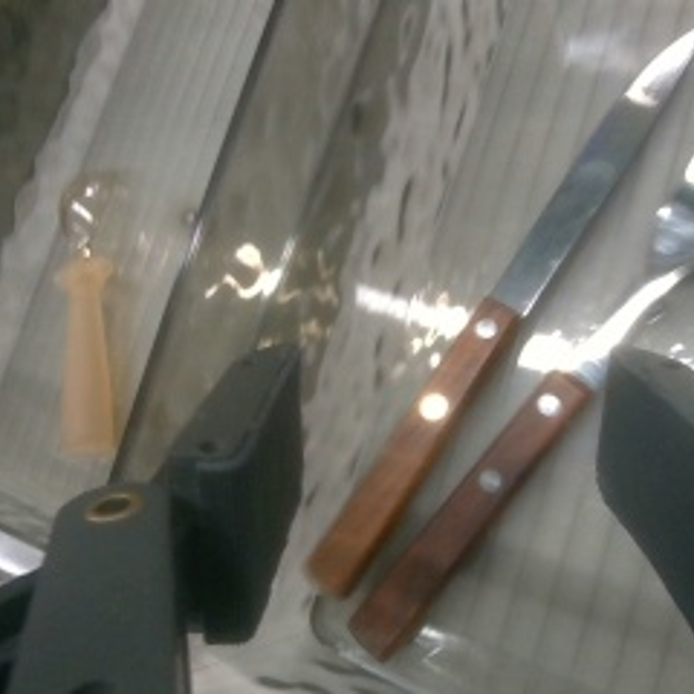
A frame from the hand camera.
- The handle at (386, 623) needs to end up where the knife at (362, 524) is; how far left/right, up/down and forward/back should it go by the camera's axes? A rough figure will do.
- Left 0 inches, then up 1 inch, then forward 0 inches
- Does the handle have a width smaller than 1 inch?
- Yes
